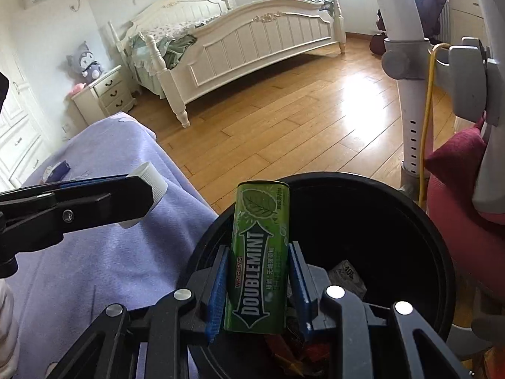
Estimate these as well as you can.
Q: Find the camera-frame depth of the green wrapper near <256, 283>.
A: approx. 10.5 centimetres
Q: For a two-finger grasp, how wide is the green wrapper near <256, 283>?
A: approx. 2.8 centimetres
